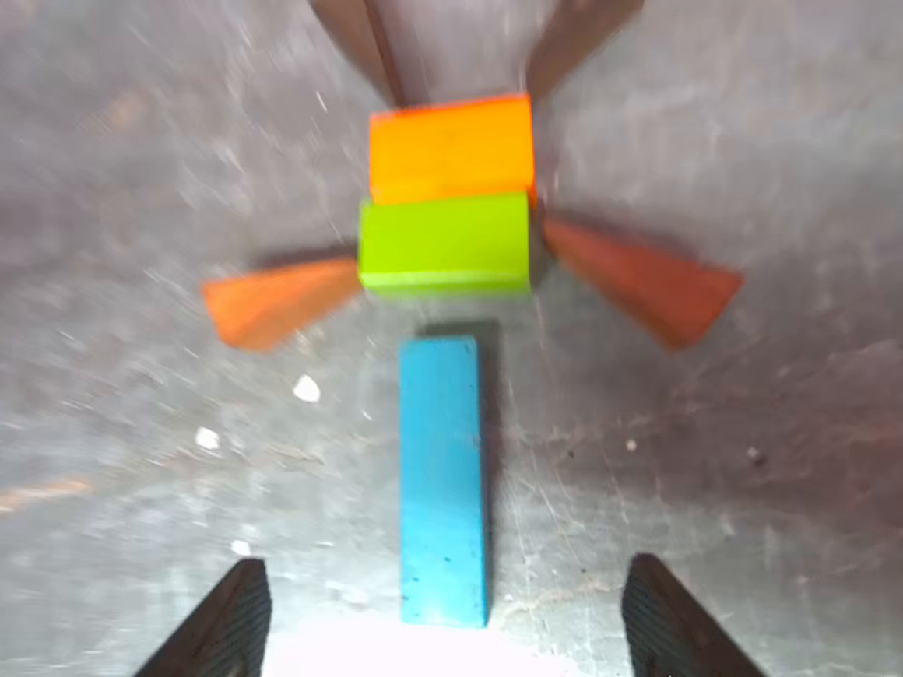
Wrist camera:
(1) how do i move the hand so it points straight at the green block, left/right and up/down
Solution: 0.2 centimetres to the right, 1.9 centimetres up
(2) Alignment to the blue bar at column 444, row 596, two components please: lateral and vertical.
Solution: 0.1 centimetres to the right, 7.7 centimetres down
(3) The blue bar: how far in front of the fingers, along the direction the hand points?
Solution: 5.4 centimetres
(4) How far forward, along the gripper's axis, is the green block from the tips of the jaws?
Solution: 11.0 centimetres
